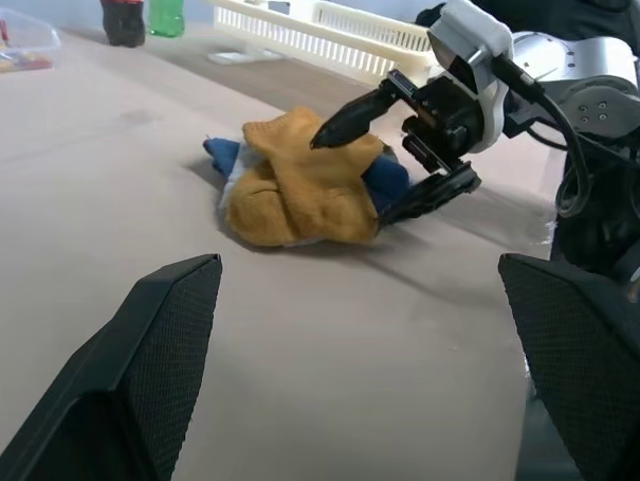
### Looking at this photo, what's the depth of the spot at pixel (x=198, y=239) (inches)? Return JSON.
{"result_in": 10.7}

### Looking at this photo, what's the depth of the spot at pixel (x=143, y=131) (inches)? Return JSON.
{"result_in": 15.6}

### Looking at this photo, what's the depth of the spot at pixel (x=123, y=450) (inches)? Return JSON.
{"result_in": 2.4}

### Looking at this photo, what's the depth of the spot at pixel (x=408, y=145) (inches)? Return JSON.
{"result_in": 12.2}

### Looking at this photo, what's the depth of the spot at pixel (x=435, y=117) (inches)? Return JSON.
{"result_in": 10.9}

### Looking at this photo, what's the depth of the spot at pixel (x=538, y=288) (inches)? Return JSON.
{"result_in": 3.3}

